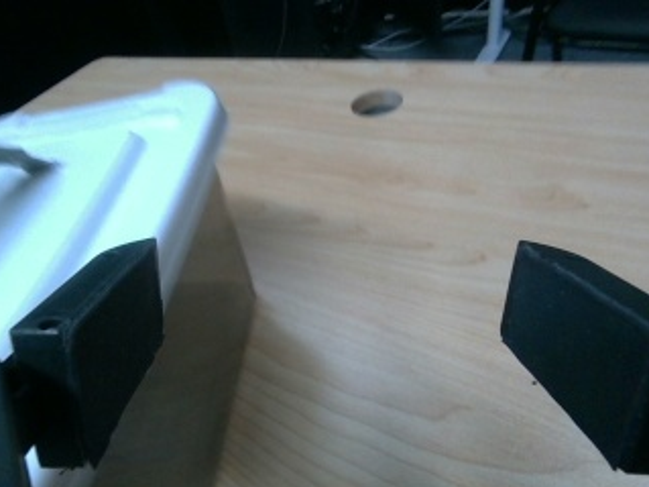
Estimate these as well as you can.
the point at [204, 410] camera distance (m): 0.217
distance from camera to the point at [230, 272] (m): 0.256
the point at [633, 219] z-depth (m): 0.278
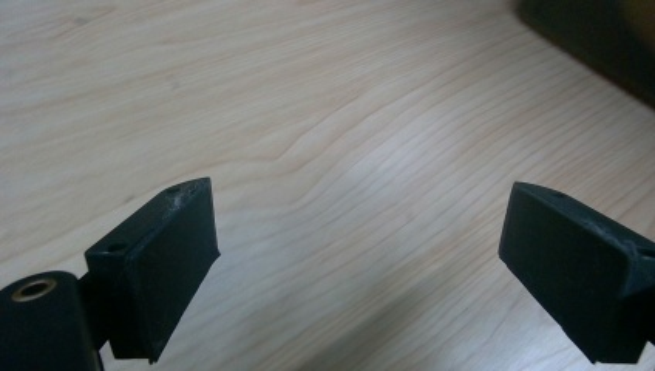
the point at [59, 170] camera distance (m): 0.154
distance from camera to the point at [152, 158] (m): 0.158
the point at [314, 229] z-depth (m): 0.141
